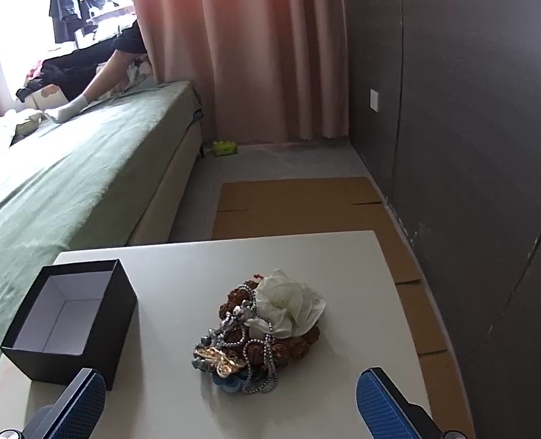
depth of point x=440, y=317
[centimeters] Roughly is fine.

76 centimeters.

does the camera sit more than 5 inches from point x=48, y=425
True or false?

False.

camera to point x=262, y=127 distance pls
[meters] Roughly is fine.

1.65 meters.

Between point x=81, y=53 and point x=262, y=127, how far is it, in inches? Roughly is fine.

48 inches.

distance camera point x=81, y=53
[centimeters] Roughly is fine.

151 centimeters.

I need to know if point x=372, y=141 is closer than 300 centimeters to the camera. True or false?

True.

